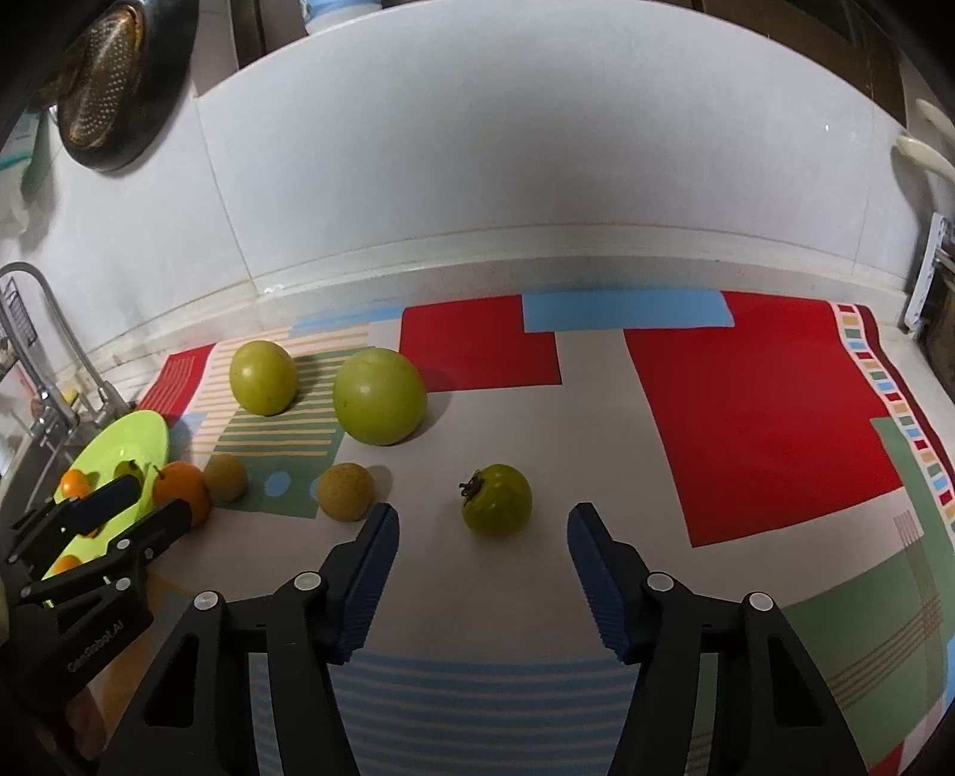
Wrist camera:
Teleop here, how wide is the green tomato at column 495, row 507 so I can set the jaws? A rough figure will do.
Close to 3 cm.
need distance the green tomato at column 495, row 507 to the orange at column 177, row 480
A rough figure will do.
Somewhere around 17 cm.
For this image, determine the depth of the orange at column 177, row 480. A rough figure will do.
I'd say 15 cm.
